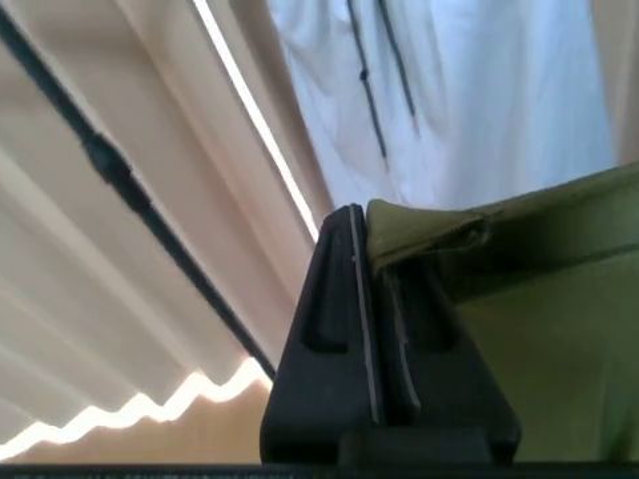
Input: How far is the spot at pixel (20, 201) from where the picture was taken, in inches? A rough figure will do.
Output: 30 in
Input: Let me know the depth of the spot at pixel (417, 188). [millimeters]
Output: 464 mm
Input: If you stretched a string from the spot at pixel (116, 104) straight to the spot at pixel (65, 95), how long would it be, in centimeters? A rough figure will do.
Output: 24 cm
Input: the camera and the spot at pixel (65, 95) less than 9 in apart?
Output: no
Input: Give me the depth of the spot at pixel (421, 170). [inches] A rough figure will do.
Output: 17 in
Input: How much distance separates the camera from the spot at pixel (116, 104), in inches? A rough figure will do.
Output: 26 in
